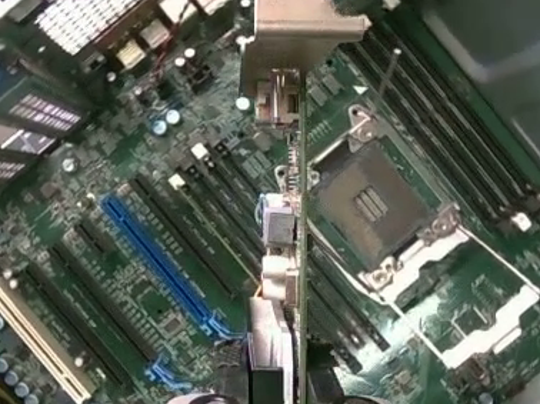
Tell me the width of the processor chip at (377, 211) in the real world. [cm] Round it. Just the number. -> 5
